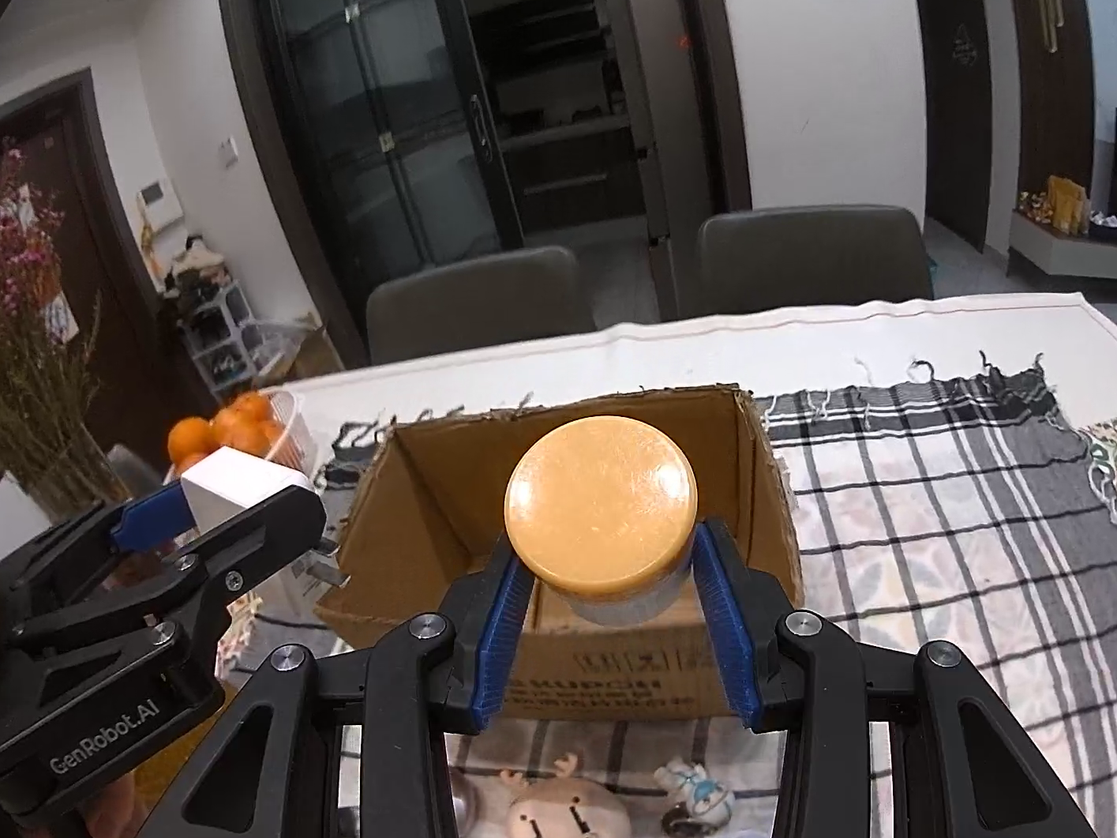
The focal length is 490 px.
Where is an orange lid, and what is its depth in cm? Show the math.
Pixel: (602, 496)
Opposite edges: (504, 506), (696, 506)
Size in the image = 696 - 504 = 192 px
True size ~ 3.9 cm
Depth = focal length * true size / size in the image = 490 * 3.9 / 192 = 10.0 cm
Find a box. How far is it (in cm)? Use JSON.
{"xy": [427, 517], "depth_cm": 32.9}
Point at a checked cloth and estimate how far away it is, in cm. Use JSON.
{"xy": [949, 510], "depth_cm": 33.1}
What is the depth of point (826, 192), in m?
1.249
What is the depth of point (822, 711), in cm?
5.6
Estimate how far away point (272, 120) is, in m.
1.168
